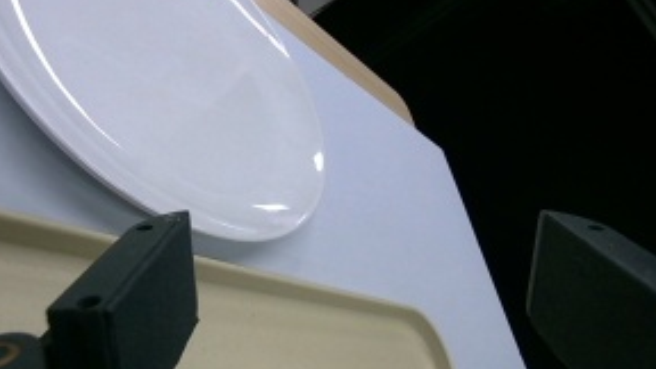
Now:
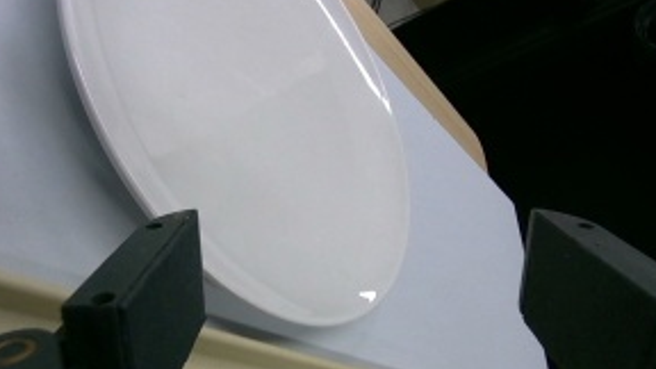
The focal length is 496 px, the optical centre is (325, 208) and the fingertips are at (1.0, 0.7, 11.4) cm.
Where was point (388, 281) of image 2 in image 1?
[310, 204]
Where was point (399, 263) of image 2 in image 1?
[319, 189]
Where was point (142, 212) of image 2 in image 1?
[73, 161]
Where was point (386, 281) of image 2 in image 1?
[308, 204]
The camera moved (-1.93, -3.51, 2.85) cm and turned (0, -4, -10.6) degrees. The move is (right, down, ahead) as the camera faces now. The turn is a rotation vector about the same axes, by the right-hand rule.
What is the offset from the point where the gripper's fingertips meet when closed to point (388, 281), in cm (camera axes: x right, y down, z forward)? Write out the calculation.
In image 1: (310, 204)
Lens distortion: small
With the camera's turn undone = (310, 204) rotated by (0, 4, 10.6) degrees = (345, 205)
Disparity in y = 205 − 281 = -76 px
Pixels from centre = 205 − 208 = -3 px
Depth = (focal length × move down − pixels from centre × move ahead) / disparity = (496 × (-3.51) − (-3) × 2.85) / (-76) = (-1740.96 − (-8.55)) / (-76) = -1732.41 / (-76) = 22.8 cm
Right of the camera = (x − centre x) × depth / focal length = (388 − 325) × 22.8 / 496 = 2.9 cm
Down from the camera = (y − centre y) × depth / focal length = (281 − 208) × 22.8 / 496 = 3.4 cm
Offset = (right, down, depth) − fingertips = (2.9, 3.4, 22.8) − (1.0, 0.7, 11.4) = (1.9, 2.7, 11.4) cm
Between the fingers? no
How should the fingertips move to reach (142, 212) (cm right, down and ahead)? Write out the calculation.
In image 1: (73, 161)
Lens distortion: small
With the camera's turn undone = (73, 161) rotated by (0, 4, 10.6) degrees = (127, 121)
Disparity in y = 121 − 212 = -91 px
Pixels from centre = 121 − 208 = -87 px
Depth = (focal length × move down − pixels from centre × move ahead) / disparity = (496 × (-3.51) − (-87) × 2.85) / (-91) = (-1740.96 − (-247.95)) / (-91) = -1493.01 / (-91) = 16.4 cm
Right of the camera = (x − centre x) × depth / focal length = (142 − 325) × 16.4 / 496 = -6.1 cm
Down from the camera = (y − centre y) × depth / focal length = (212 − 208) × 16.4 / 496 = 0.1 cm
Offset = (right, down, depth) − fingertips = (-6.1, 0.1, 16.4) − (1.0, 0.7, 11.4) = (-7.1, -0.6, 5.0) cm
Between the fingers? no
